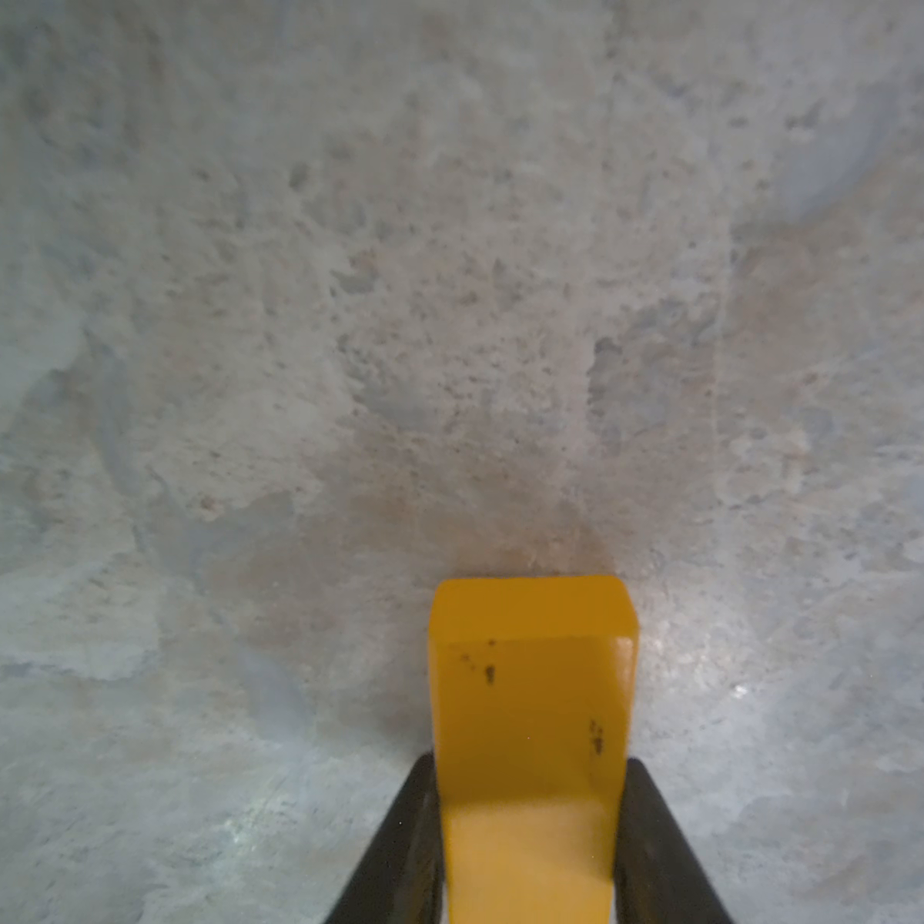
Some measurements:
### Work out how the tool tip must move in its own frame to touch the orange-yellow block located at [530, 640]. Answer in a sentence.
The fingertips need to go 0.00 m left, 0.04 m up and 0.01 m back.

